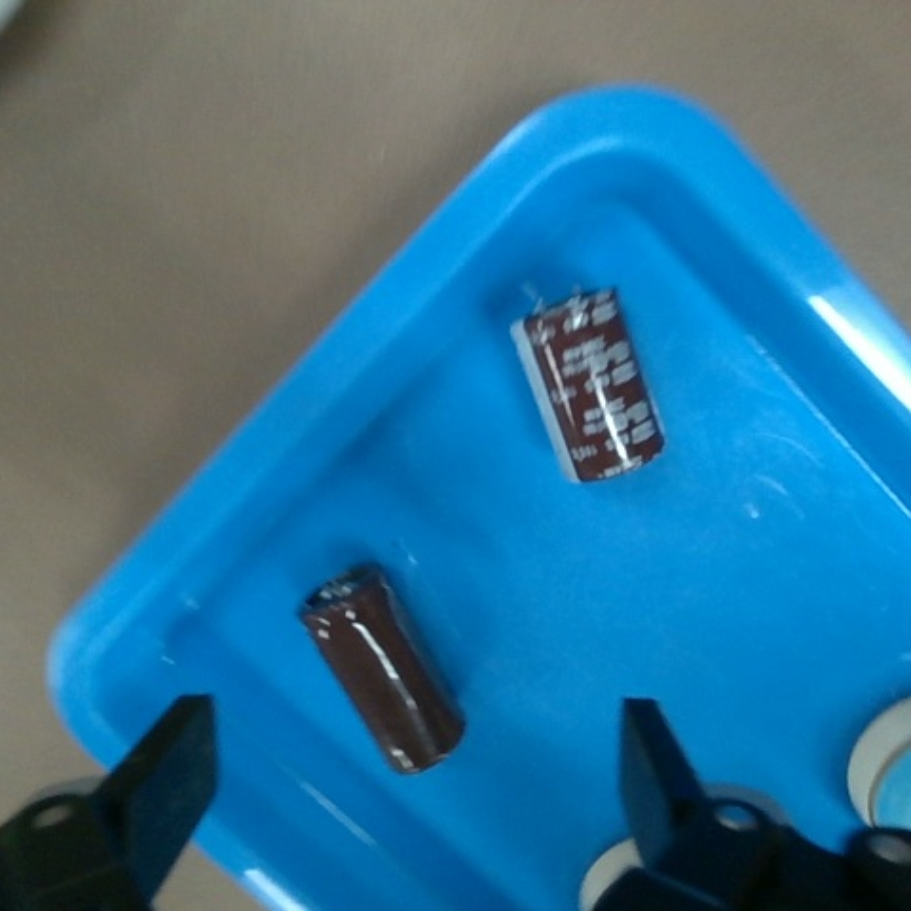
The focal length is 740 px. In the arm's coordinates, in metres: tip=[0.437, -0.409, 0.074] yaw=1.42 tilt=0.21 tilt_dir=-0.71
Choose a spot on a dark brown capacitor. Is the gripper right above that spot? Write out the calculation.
Dark brown capacitor: pixel (577, 352)
Going straight down, the gripper lands at: (458, 590)
Error right in the picture ≈ 0.036 m
Error up in the picture ≈ 0.081 m
Picture right, in the arm's axes = (cos(yaw), sin(yaw)) = (cos(1.42), sin(1.42)) = (0.150, 0.989)
Picture up, in the arm's axes = (-sin(yaw), cos(yaw)) = (-0.989, 0.150)
Move = error right × picture right + error up × picture up = 0.036 × (0.150, 0.989) + 0.081 × (-0.989, 0.150) = (-0.075, 0.048) m
Goal = tip + move = (0.437, -0.409) + (-0.075, 0.048) = (0.362, -0.361) m
Distance to move = √((-0.075)² + 0.048²) = 0.089 m
Lined up (within 0.02 m)? 0.089 ≥ 0.02, so no
